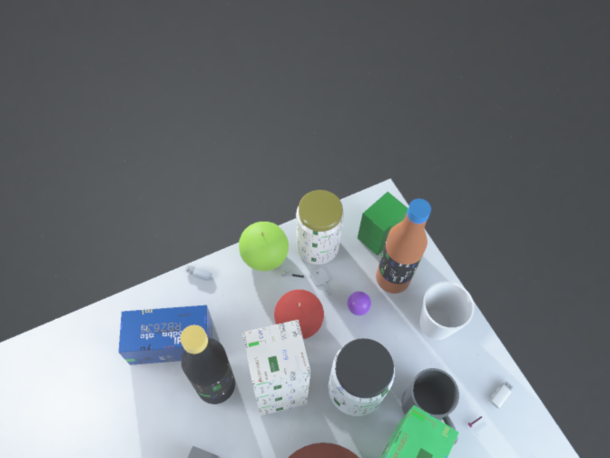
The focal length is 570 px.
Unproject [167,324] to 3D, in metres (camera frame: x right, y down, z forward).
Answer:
(-0.205, 0.143, 0.848)

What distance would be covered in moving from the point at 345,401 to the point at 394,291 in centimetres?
22.6

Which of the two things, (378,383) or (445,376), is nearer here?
(378,383)

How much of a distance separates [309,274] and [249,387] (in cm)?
21.1

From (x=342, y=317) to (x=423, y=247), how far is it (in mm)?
192

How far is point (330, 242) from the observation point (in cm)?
90.7

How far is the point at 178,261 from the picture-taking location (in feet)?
6.456

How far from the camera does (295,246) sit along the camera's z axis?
99.3 centimetres

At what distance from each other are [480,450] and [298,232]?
43.1 centimetres

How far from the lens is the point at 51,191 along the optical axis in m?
2.093

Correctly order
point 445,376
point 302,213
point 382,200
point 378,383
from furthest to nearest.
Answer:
point 382,200 > point 302,213 > point 445,376 > point 378,383

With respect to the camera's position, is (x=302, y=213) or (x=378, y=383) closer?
(x=378, y=383)

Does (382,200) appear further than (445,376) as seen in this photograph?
Yes

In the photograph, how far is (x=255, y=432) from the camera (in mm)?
843

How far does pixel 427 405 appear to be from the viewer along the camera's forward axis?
33.92 inches

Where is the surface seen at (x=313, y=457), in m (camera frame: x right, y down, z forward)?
(0.013, 0.329, 0.815)

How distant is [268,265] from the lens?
923mm

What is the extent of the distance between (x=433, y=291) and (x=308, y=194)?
248 mm

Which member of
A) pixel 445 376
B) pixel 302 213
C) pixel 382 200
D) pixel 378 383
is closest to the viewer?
pixel 378 383

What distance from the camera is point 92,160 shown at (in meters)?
2.163

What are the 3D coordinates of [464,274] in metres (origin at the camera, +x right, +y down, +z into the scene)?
(0.558, 0.161, 1.965)

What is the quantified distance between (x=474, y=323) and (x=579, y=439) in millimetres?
1072

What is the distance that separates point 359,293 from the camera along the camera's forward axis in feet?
2.999
